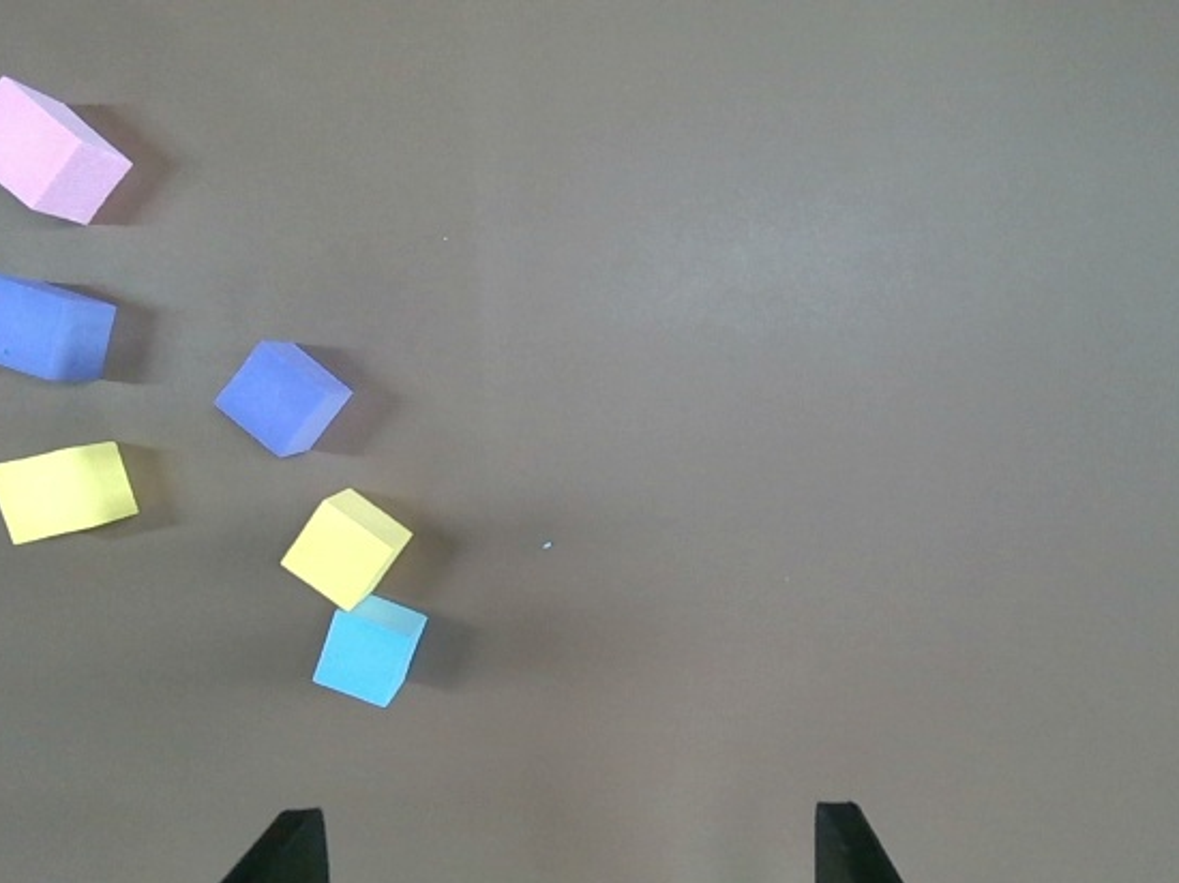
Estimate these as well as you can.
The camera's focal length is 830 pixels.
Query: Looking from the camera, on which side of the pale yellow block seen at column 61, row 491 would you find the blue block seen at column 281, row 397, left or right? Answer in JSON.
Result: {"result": "right"}
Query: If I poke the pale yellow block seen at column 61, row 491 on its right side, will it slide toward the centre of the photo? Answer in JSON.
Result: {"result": "no"}
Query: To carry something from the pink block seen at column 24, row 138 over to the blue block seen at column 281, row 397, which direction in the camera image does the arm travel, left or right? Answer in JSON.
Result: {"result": "right"}
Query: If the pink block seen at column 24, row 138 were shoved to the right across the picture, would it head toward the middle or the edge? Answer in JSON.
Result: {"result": "the middle"}
